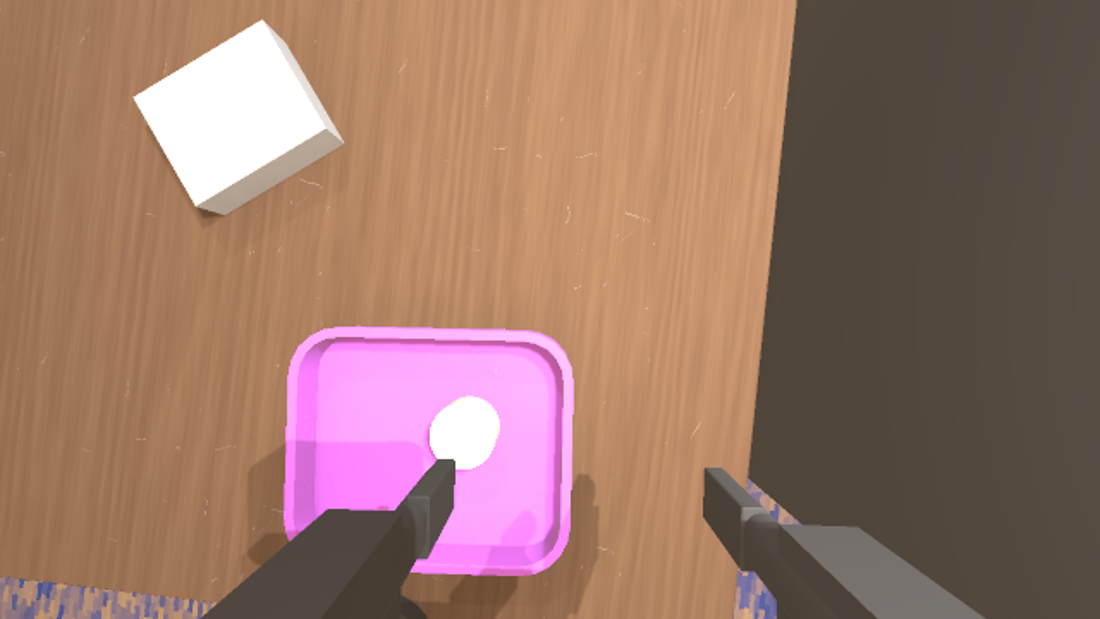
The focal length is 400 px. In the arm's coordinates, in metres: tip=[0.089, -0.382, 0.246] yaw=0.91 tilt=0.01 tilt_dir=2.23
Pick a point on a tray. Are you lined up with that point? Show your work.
Tray: pixel (385, 449)
Spot straight below the gripper: (567, 402)
Offset right in the picture ~ -0.152 m
Offset up in the picture ~ -0.049 m
Picture right, in the arm's axes = (cos(yaw), sin(yaw)) = (cos(0.91), sin(0.91)) = (0.614, 0.790)
Picture up, in the arm's axes = (-sin(yaw), cos(yaw)) = (-0.790, 0.614)
Move = offset right * picture right + offset up * picture up = -0.152 * (0.614, 0.790) + (-0.049) * (-0.790, 0.614) = (-0.055, -0.150) m
Goal = tip + move = (0.089, -0.382) + (-0.055, -0.150) = (0.034, -0.532) m
Distance to move = sqrt((-0.055)**2 + (-0.150)**2) = 0.160 m
Lined up (within 0.02 m)? 0.160 >= 0.02, so no
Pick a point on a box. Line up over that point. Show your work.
Box: pixel (238, 119)
Spot straight below the gripper: (567, 402)
Offset right in the picture ~ -0.266 m
Offset up in the picture ~ 0.218 m
Picture right, in the arm's axes = (cos(yaw), sin(yaw)) = (cos(0.91), sin(0.91)) = (0.614, 0.790)
Picture up, in the arm's axes = (-sin(yaw), cos(yaw)) = (-0.790, 0.614)
Move = offset right * picture right + offset up * picture up = -0.266 * (0.614, 0.790) + 0.218 * (-0.790, 0.614) = (-0.336, -0.076) m
Goal = tip + move = (0.089, -0.382) + (-0.336, -0.076) = (-0.247, -0.458) m
Distance to move = sqrt((-0.336)**2 + (-0.076)**2) = 0.344 m
Lined up to begin with (within 0.02 m)? 0.344 >= 0.02, so no
